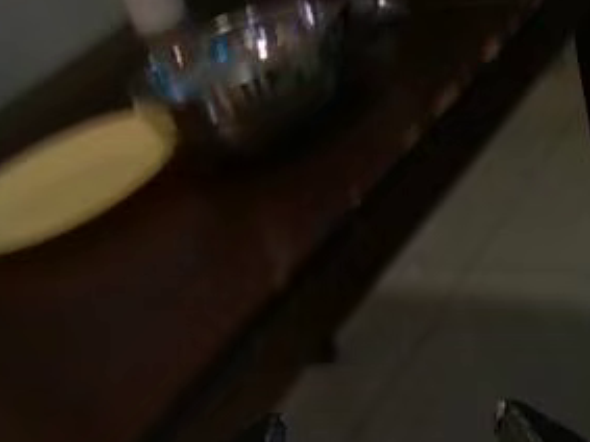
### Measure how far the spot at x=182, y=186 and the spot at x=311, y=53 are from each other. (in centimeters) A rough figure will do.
13cm.

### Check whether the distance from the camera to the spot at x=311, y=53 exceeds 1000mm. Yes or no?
No.

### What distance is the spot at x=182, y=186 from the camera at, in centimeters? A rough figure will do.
62cm.

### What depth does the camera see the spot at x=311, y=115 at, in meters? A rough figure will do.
0.59m.

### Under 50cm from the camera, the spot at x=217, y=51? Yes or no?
No.

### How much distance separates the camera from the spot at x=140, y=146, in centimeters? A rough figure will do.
70cm.

